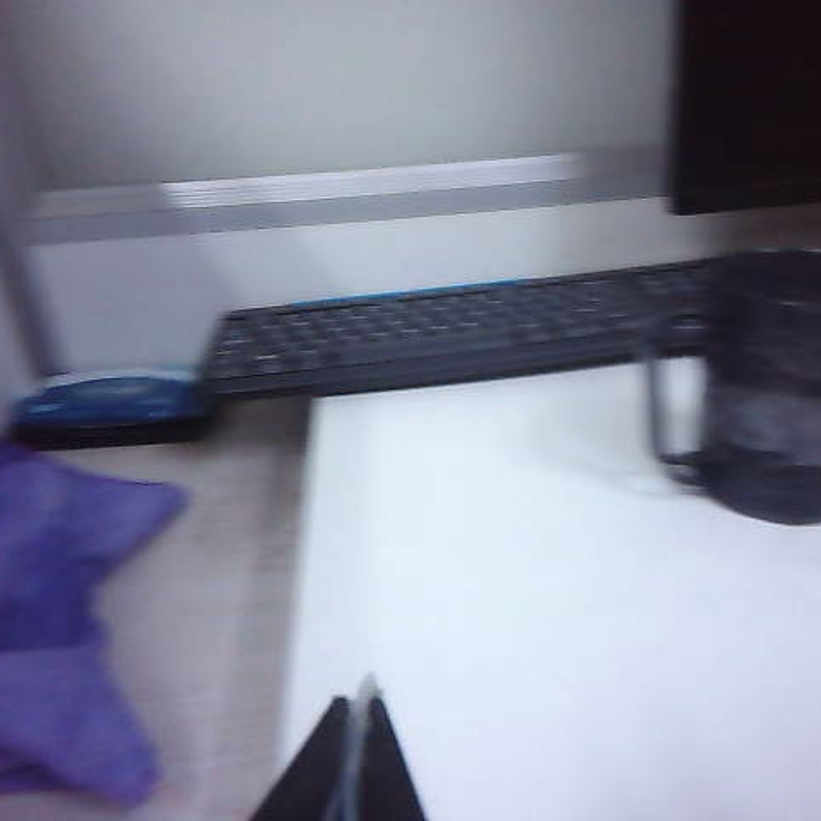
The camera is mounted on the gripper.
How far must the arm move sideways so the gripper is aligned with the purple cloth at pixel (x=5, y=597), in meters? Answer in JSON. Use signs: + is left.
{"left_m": 0.183}
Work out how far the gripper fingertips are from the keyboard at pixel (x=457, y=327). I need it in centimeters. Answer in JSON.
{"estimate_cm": 41.6}
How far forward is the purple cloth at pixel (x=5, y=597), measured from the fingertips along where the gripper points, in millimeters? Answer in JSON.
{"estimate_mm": 195}
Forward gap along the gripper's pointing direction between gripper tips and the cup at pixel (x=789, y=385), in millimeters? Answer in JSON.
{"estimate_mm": 209}
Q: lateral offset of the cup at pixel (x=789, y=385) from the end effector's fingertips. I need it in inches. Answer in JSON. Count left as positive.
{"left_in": -5.7}
